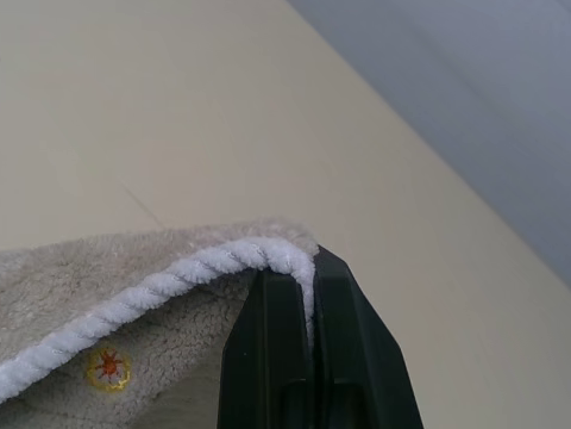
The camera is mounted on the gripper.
1. what depth is pixel (263, 347) at
Approx. 3.4 inches.
2. Which lies at a shorter distance from the camera: pixel (159, 296) or pixel (234, 418)?
Pixel (234, 418).
3. Roughly how far is pixel (386, 377) from pixel (408, 415) in the actual scene?
Approx. 0.3 inches.
4. What's the range from the camera to pixel (386, 377)?
Approx. 3.2 inches.
